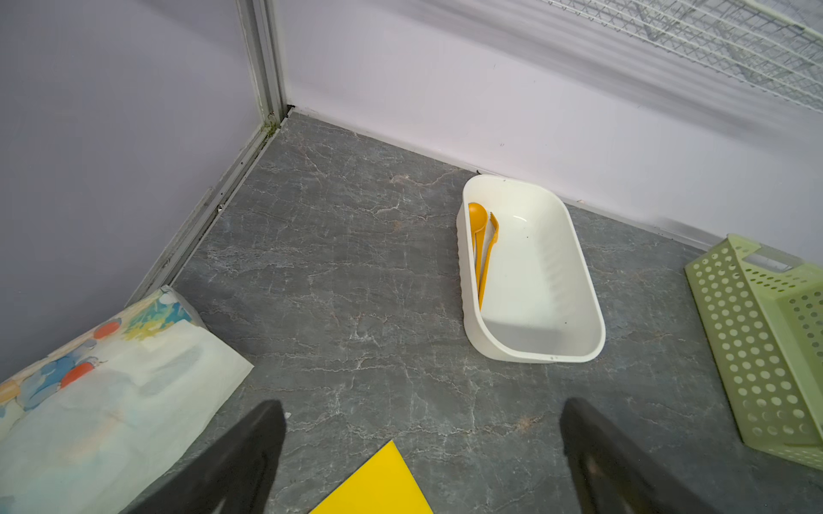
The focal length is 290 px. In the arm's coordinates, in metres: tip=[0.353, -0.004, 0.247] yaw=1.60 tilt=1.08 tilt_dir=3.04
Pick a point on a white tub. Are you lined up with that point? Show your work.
White tub: at (538, 322)
Going straight down, the gripper lands at: (357, 450)
Error right in the picture ≈ 0.228 m
Error up in the picture ≈ 0.135 m
Picture right, in the arm's axes = (cos(yaw), sin(yaw)) = (cos(1.60), sin(1.60)) = (-0.029, 1.000)
Picture up, in the arm's axes = (-sin(yaw), cos(yaw)) = (-1.000, -0.029)
Move = error right · picture right + error up · picture up = 0.228 · (-0.029, 1.000) + 0.135 · (-1.000, -0.029) = (-0.142, 0.224) m
Target = tip + move = (0.353, -0.004) + (-0.142, 0.224) = (0.211, 0.220) m
Length of the move = √((-0.142)² + 0.224²) = 0.265 m
Lined up (within 0.02 m)? 0.265 ≥ 0.02, so no
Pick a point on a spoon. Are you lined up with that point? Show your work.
Spoon: at (478, 218)
Going straight down, the gripper lands at: (357, 450)
Error right in the picture ≈ 0.151 m
Error up in the picture ≈ 0.275 m
Picture right, in the arm's axes = (cos(yaw), sin(yaw)) = (cos(1.60), sin(1.60)) = (-0.029, 1.000)
Picture up, in the arm's axes = (-sin(yaw), cos(yaw)) = (-1.000, -0.029)
Move = error right · picture right + error up · picture up = 0.151 · (-0.029, 1.000) + 0.275 · (-1.000, -0.029) = (-0.279, 0.143) m
Target = tip + move = (0.353, -0.004) + (-0.279, 0.143) = (0.074, 0.139) m
Length of the move = √((-0.279)² + 0.143²) = 0.314 m
Lined up (within 0.02 m)? 0.314 ≥ 0.02, so no
